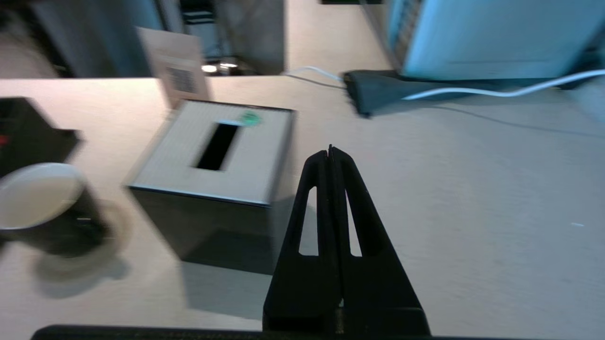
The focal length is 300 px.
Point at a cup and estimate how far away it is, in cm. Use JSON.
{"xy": [51, 220], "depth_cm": 31.2}
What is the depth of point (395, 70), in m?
0.64
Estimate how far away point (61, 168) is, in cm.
35.3
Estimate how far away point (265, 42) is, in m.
1.67
